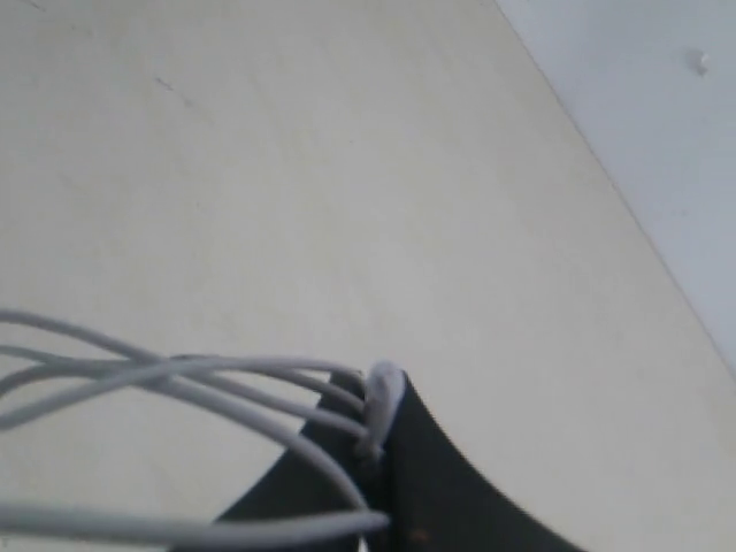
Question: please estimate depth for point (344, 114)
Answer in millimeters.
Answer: around 480mm

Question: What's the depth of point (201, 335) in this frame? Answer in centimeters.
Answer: around 37cm

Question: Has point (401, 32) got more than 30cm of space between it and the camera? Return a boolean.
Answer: true

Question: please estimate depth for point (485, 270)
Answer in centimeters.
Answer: around 45cm

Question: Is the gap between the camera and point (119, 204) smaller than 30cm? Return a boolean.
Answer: false

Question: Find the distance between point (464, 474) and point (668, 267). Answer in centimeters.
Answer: around 49cm

